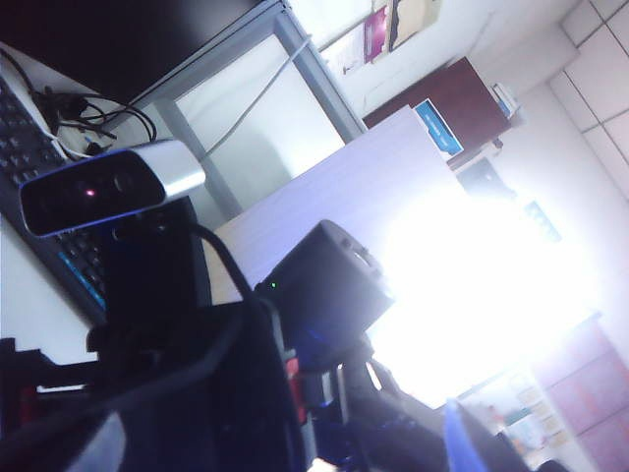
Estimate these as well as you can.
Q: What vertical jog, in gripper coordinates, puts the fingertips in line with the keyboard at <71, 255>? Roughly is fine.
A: The TCP, moving up or down in the gripper frame to center on the keyboard at <71, 255>, needs to go 15 cm down.
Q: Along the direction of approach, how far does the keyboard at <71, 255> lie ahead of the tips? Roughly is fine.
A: The axial distance from the jaws to the keyboard at <71, 255> is 32 cm.
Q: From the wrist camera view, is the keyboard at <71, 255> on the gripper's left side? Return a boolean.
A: true
